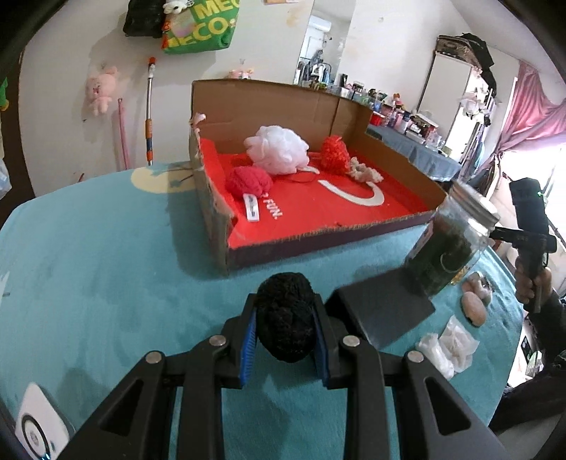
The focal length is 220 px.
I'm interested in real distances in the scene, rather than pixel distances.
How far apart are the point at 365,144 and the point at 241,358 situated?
1.577 feet

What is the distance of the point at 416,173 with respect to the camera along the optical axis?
1.079 ft

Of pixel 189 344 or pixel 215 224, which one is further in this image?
pixel 215 224

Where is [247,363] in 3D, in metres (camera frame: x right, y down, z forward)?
(-0.014, 0.045, 0.074)

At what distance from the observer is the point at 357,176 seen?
0.370 meters

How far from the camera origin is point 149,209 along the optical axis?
22.5cm

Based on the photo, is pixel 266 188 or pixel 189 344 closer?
pixel 189 344

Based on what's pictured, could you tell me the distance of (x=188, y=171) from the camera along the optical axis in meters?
0.303

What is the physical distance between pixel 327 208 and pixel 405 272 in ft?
0.553

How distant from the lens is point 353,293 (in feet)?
0.362

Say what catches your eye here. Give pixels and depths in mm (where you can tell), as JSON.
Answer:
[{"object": "black knitted scrubber", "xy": [284, 320], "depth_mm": 96}, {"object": "red knitted scrubber", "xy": [249, 180], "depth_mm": 238}, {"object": "metal lid", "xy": [475, 204]}, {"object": "white mesh bath puff", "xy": [279, 150]}, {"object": "cardboard box", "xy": [212, 197], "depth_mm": 154}]

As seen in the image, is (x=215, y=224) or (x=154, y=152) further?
(x=154, y=152)

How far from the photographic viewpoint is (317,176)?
35.3cm

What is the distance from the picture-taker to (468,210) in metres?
0.128

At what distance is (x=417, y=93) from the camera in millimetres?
1357

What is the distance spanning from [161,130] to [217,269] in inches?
46.17

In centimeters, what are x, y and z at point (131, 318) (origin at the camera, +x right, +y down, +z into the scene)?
(-11.8, 5.7, 13.2)

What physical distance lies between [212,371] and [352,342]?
53mm
